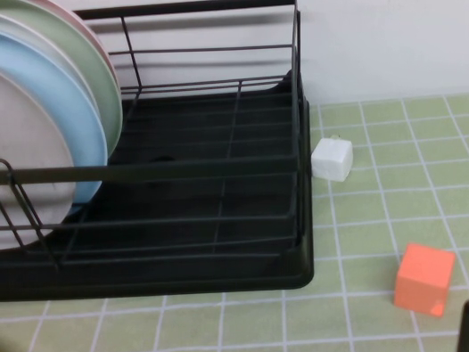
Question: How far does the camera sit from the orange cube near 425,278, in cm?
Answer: 40.9

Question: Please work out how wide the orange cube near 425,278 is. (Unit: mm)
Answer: 39

